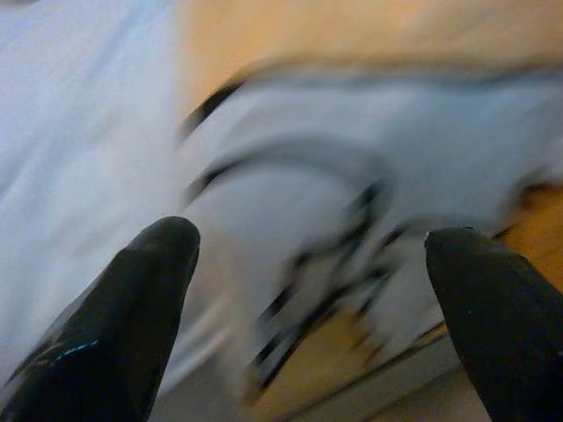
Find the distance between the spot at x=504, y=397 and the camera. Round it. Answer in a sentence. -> It's 7 cm away.
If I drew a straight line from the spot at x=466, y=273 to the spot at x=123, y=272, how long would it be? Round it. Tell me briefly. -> ~7 cm
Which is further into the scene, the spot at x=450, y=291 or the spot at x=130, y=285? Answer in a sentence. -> The spot at x=450, y=291 lies farther out.
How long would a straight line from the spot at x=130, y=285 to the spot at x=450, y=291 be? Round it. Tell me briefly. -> About 7 cm.
